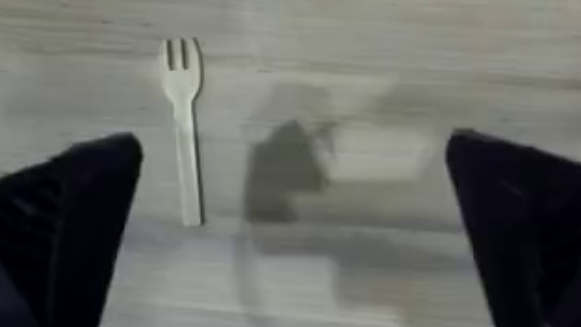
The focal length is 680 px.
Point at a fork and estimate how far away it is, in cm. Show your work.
Location: (180, 125)
Edges: (181, 37), (183, 221)
Size in pixels = √((183 - 181)² + (221 - 37)²) = 184 px
True size ≈ 10.9 cm
Depth = focal length × true size / size in pixels = 680 × 10.9 / 184 = 40.3 cm
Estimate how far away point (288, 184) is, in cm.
40.1
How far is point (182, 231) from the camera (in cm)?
40.6
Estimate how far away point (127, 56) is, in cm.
41.3
